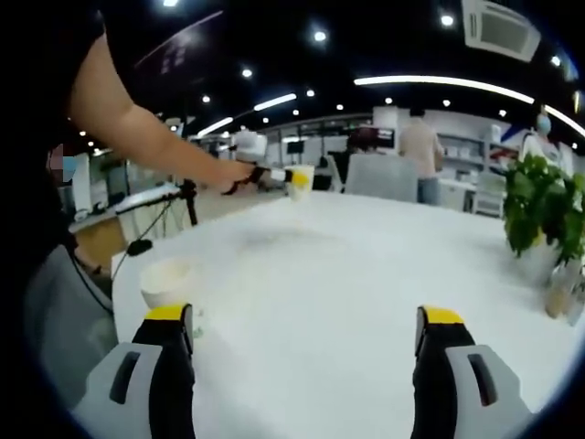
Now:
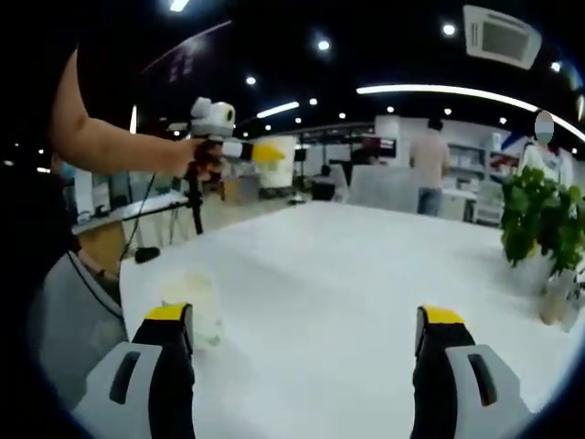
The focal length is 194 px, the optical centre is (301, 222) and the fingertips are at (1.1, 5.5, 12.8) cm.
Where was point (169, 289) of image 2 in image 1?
[159, 280]
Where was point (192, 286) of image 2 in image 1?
[181, 276]
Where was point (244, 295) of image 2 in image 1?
[235, 285]
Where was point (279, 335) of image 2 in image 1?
[269, 326]
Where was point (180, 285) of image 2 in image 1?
[170, 276]
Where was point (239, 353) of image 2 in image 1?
[225, 345]
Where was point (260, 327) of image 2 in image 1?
[249, 318]
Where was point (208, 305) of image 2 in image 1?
[196, 296]
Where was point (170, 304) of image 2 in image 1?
[158, 297]
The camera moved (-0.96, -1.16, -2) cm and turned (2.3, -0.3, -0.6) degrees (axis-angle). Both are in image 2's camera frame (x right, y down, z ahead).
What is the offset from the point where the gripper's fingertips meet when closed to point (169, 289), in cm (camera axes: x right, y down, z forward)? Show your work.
In image 1: (159, 280)
Lens distortion: too large to triangulate
Depth ≈ 18.7 cm
Right of the camera ≈ -16.2 cm
Down from the camera ≈ 8.2 cm
From the fingertips = (right, down, depth) - fingertips = (-16.2, 8.2, 18.7) - (1.1, 5.5, 12.8) = (-17.3, 2.7, 5.9) cm
Would closing now pinch that exact spot? no
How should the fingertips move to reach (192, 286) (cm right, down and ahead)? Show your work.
In image 1: (181, 276)
Lens distortion: too large to triangulate
Depth ≈ 20.3 cm
Right of the camera ≈ -13.5 cm
Down from the camera ≈ 8.0 cm
From the fingertips = (right, down, depth) - fingertips = (-13.5, 8.0, 20.3) - (1.1, 5.5, 12.8) = (-14.6, 2.5, 7.5) cm
Would closing now pinch that exact spot? no
